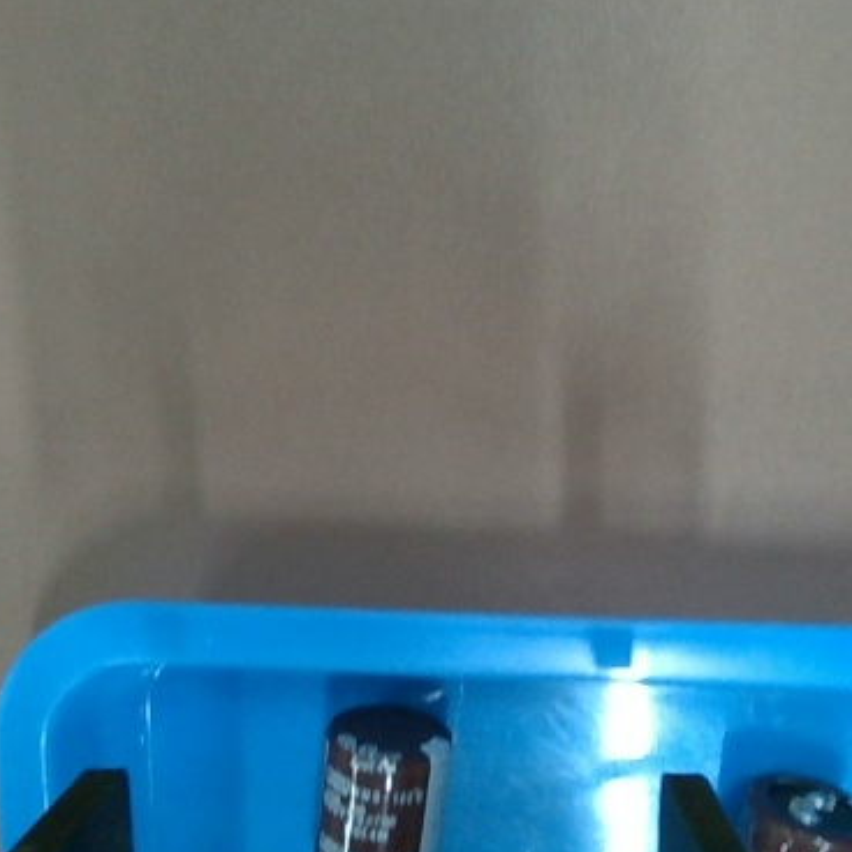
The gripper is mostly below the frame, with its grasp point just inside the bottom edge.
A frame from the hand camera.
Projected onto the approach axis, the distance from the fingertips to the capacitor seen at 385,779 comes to 2.9 centimetres.
